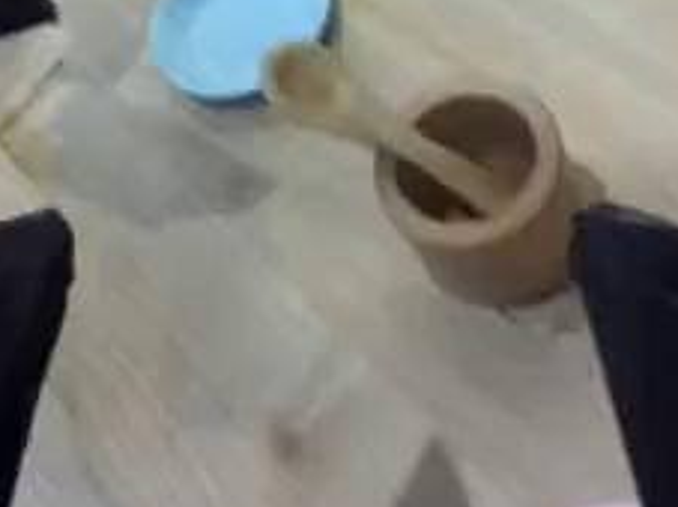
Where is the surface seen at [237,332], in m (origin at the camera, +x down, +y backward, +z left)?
(0.028, -0.402, 0.037)

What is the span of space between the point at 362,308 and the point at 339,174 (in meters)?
0.055

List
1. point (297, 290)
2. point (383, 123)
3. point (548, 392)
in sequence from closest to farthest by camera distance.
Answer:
point (383, 123), point (548, 392), point (297, 290)

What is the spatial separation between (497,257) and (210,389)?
123 millimetres

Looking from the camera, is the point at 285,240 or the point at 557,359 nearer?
the point at 557,359

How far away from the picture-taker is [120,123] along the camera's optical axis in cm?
45.3

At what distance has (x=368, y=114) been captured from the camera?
0.320 m

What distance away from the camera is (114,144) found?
0.450 meters

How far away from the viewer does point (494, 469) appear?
0.355m

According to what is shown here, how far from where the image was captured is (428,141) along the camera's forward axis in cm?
33.3

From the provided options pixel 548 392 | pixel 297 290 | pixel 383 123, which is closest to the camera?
pixel 383 123

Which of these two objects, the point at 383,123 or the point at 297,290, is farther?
the point at 297,290

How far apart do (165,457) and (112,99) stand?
6.17 inches

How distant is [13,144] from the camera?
0.469m

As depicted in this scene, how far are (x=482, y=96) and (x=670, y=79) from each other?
85 millimetres

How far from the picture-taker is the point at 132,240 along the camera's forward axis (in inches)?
16.98

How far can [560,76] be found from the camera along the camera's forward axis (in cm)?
39.6

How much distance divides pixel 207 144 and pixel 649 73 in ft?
0.562

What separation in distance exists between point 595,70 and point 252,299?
0.150 m

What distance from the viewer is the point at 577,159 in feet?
1.256

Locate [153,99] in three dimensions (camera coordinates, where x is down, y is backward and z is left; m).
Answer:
(-0.065, -0.452, 0.078)

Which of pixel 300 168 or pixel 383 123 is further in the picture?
pixel 300 168

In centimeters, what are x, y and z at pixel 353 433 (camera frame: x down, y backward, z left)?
(6.0, -37.4, -0.5)
